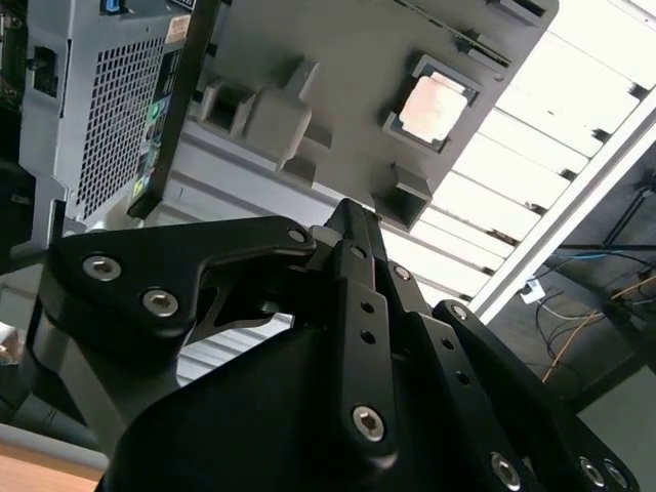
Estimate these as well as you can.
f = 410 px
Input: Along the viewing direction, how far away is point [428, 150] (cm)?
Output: About 33.6 centimeters from the camera.
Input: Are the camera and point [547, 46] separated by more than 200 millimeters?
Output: Yep
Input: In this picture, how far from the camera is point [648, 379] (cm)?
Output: I'd estimate 151.6 centimeters.
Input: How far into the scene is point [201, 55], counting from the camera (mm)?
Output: Somewhere near 309 millimeters.
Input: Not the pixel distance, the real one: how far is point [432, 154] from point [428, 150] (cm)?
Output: Best guess: 0.5 centimeters.
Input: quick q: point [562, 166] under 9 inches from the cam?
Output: Nope
